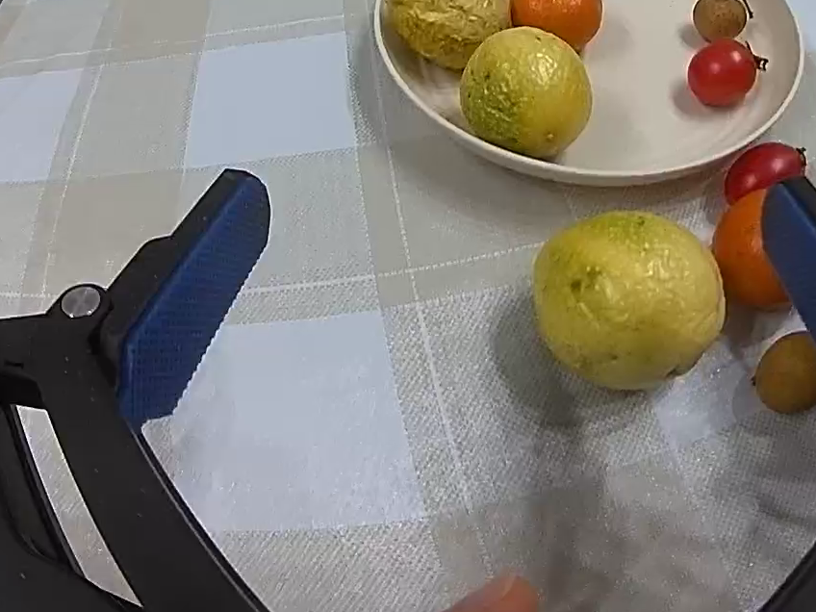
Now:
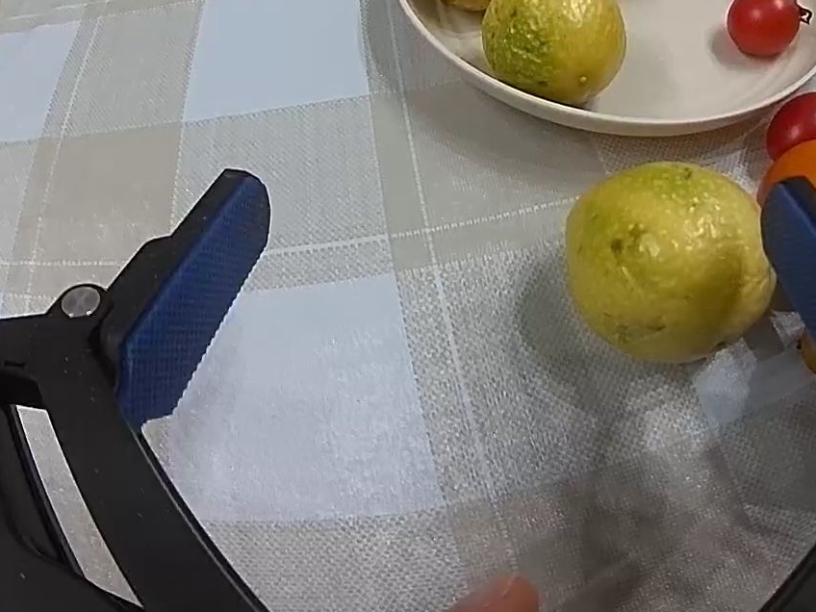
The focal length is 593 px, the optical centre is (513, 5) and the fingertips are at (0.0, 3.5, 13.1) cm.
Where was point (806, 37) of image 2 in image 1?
[767, 87]
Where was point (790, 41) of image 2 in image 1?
[747, 93]
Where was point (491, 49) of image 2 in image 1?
[467, 107]
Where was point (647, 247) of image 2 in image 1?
[602, 286]
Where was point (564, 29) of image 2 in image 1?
[532, 91]
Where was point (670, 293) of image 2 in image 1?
[622, 326]
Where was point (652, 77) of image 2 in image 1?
[619, 129]
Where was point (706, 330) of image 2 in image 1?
[656, 360]
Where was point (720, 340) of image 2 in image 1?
[671, 369]
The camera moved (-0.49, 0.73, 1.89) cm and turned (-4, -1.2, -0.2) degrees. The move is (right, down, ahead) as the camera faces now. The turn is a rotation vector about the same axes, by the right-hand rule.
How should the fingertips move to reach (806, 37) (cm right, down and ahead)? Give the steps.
In image 1: (767, 87)
Lens distortion: too large to triangulate
Depth ≈ 23.2 cm
Right of the camera ≈ 12.6 cm
Down from the camera ≈ 1.4 cm
From the fingertips = (right, down, depth) - fingertips = (12.6, 1.4, 23.2) - (0.0, 3.5, 13.1) = (12.6, -2.1, 10.1) cm
Is that point where the fingertips would close? no
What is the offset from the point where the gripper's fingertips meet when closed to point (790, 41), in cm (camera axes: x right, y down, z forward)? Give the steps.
In image 1: (747, 93)
Lens distortion: too large to triangulate
Depth ≈ 22.1 cm
Right of the camera ≈ 11.2 cm
Down from the camera ≈ 1.5 cm
From the fingertips = (right, down, depth) - fingertips = (11.2, 1.5, 22.1) - (0.0, 3.5, 13.1) = (11.2, -2.0, 9.0) cm
Is that point where the fingertips would close? no
